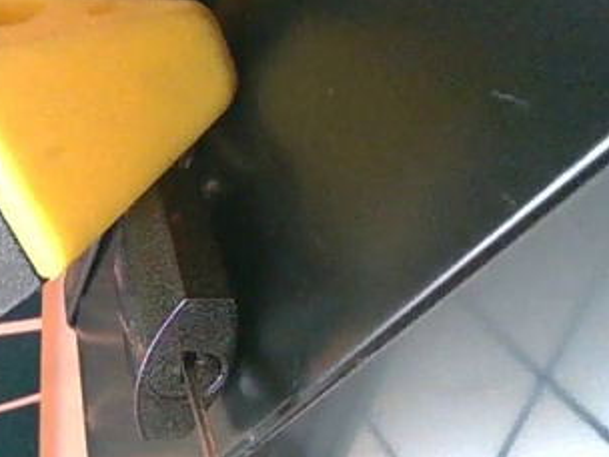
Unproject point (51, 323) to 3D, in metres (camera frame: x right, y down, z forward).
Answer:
(-0.243, 0.091, 0.737)

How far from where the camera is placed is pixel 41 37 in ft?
0.314

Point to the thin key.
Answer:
[209,449]

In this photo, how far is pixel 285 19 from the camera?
0.104 metres

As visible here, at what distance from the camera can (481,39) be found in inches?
2.87

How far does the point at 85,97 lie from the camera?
3.90 inches

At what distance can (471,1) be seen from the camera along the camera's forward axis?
0.074 meters

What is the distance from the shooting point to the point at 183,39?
4.10 inches

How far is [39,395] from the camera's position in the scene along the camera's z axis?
73.6 cm

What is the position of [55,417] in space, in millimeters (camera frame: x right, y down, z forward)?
(-243, 184, 744)

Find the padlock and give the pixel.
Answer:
[181,325]

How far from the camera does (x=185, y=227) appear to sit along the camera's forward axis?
0.127 meters

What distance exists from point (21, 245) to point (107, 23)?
0.103 ft
